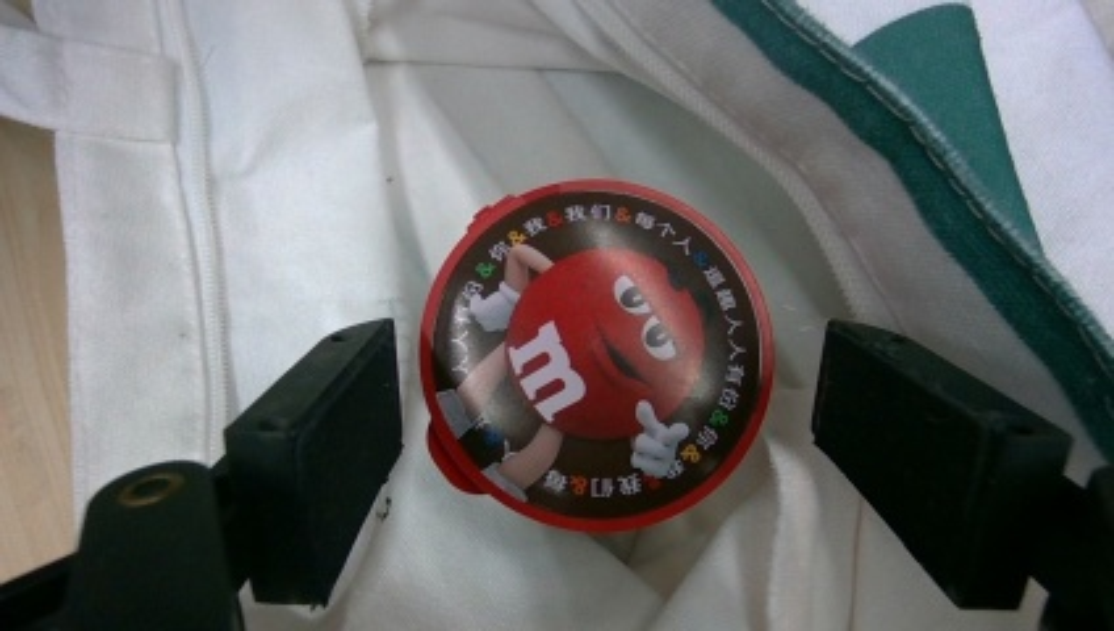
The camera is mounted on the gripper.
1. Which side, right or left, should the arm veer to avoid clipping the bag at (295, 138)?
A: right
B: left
A: right
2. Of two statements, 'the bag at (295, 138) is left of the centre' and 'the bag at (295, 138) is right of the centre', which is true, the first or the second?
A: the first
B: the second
A: the first
